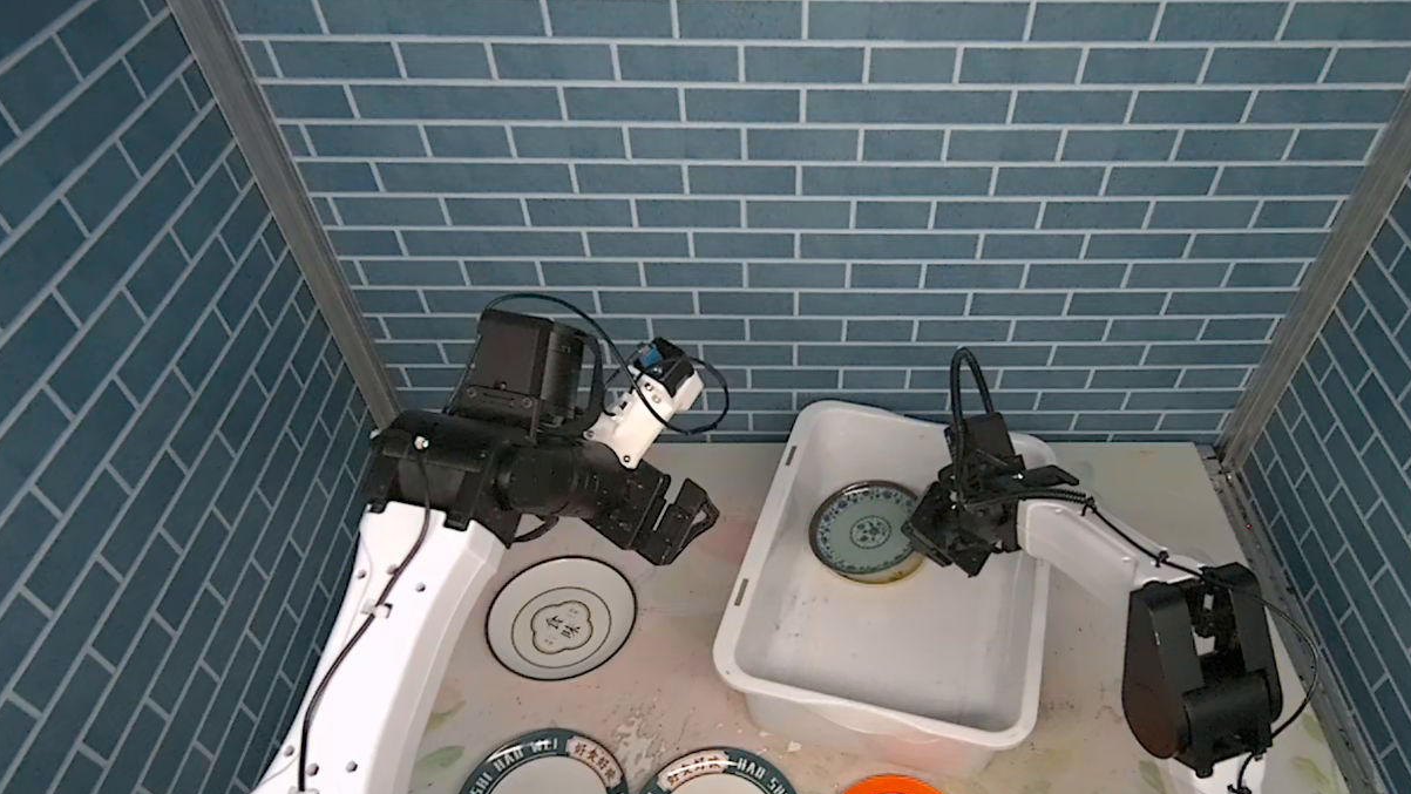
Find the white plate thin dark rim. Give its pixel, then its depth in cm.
(564, 616), 104.8 cm
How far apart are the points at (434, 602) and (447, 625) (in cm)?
2.1
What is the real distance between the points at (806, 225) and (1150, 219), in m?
0.400
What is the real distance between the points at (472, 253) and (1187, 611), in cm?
87.3
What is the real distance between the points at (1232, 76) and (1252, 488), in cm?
58.9
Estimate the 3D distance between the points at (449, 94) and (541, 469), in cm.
58.8
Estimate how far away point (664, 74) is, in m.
0.872
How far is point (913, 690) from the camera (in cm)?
99.1
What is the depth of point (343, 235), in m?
1.009
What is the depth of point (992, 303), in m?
1.084
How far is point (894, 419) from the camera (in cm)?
109.1
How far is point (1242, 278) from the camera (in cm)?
106.3
